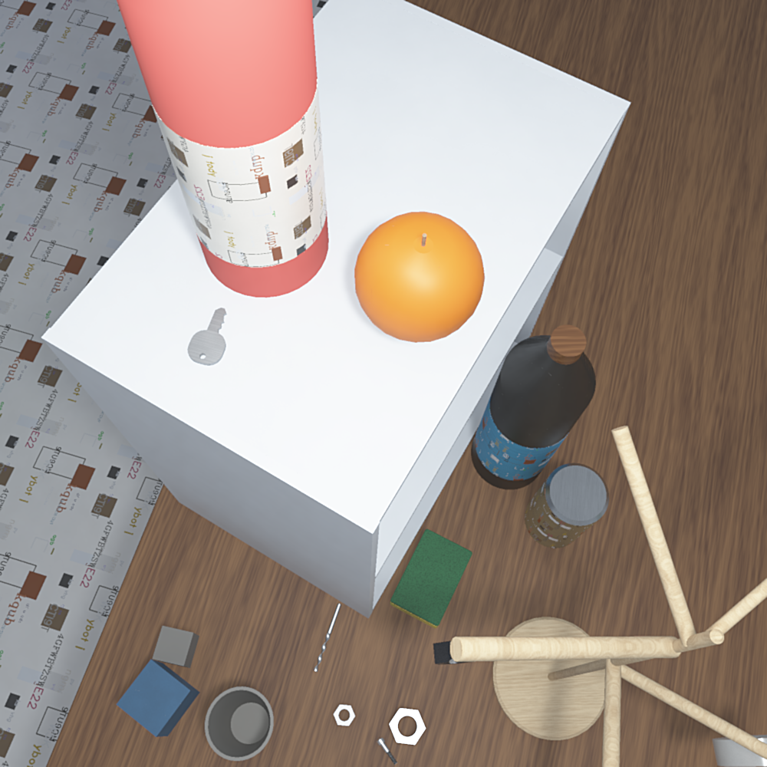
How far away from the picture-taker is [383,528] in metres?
0.703

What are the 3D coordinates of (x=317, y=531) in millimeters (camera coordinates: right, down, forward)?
(-48, 107, 586)

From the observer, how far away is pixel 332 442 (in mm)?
510

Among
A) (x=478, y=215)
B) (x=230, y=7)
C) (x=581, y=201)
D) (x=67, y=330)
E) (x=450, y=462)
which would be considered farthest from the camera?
(x=450, y=462)

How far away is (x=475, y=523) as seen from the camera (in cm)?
93.0

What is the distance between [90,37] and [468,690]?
79.78 inches

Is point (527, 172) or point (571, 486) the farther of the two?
point (571, 486)

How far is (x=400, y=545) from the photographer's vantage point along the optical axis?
0.909 metres

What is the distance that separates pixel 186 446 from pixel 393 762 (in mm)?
448

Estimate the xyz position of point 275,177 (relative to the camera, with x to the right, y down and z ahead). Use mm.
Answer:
(-58, -112, 436)

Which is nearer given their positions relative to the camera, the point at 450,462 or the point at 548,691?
the point at 548,691

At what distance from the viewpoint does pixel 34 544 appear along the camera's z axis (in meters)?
1.645

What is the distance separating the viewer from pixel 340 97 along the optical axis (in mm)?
618

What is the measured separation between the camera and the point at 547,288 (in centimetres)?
87.5

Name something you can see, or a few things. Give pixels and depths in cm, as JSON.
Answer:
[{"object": "bottle", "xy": [533, 407], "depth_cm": 72.7}, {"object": "can", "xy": [566, 505], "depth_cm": 81.5}]

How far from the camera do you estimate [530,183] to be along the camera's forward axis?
59.1 cm

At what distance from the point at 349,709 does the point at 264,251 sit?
1.788ft

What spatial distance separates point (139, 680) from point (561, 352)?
52.8 cm
